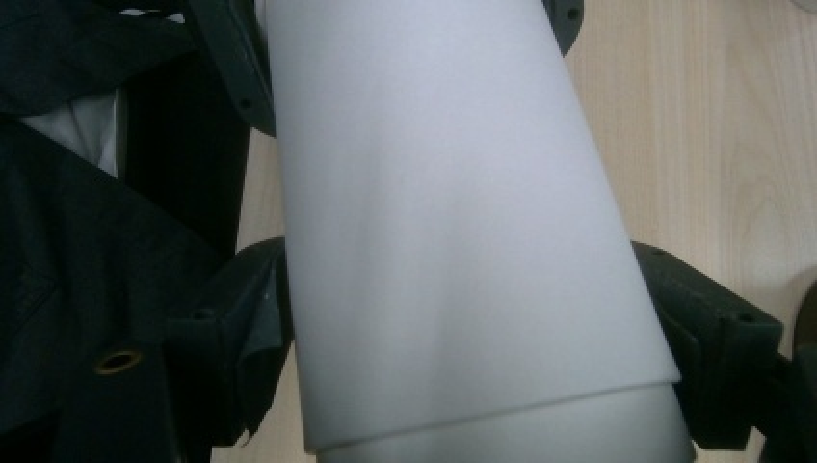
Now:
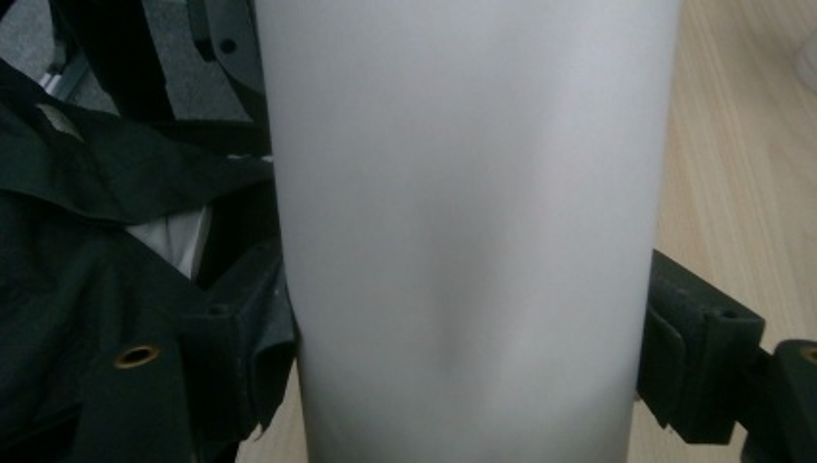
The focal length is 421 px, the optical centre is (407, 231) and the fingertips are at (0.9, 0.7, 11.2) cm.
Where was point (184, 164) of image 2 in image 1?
[74, 28]
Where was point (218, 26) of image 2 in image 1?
out of view
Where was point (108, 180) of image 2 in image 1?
out of view
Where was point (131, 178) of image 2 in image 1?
[6, 47]
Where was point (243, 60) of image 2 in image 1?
out of view
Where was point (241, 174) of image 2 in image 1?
[156, 45]
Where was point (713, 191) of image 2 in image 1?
[669, 99]
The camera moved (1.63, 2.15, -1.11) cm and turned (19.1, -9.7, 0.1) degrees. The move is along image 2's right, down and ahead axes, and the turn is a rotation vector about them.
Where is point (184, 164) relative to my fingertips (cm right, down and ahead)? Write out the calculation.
Match in image 1: (74, 28)
Lens distortion: small
Corrected for the turn = (74, 28) rotated by (-19.1, 9.7, -0.1) degrees = (199, 194)
Parallax in y = 194 - 164 = 30 px
Pixels from centre = 194 - 231 = -37 px
Depth = (focal length × move down - pixels from centre × move ahead) / parallax = (421 × 2.15 - (-37) × (-1.11)) / 30 = (905.15 - 41.07) / 30 = 864.08 / 30 = 28.8 cm
Right of the camera = (x - centre x) × depth / focal length = (184 - 407) × 28.8 / 421 = -15.3 cm
Down from the camera = (y - centre y) × depth / focal length = (164 - 231) × 28.8 / 421 = -4.6 cm
Offset = (right, down, depth) - fingertips = (-15.3, -4.6, 28.8) - (0.9, 0.7, 11.2) = (-16.2, -5.3, 17.6) cm
Would the fingertips close on that exact spot? no
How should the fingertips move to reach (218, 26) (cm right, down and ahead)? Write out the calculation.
Match in image 1: out of view, so can't triangulate
Estimated depth ≈ 11.7 cm
Right of the camera = (x - centre x) × depth / focal length = (218 - 407) × 11.7 / 421 = -5.3 cm
Down from the camera = (y - centre y) × depth / focal length = (26 - 231) × 11.7 / 421 = -5.7 cm
Offset = (right, down, depth) - fingertips = (-5.3, -5.7, 11.7) - (0.9, 0.7, 11.2) = (-6.2, -6.4, 0.5) cm
Would the fingertips close on that exact spot? no
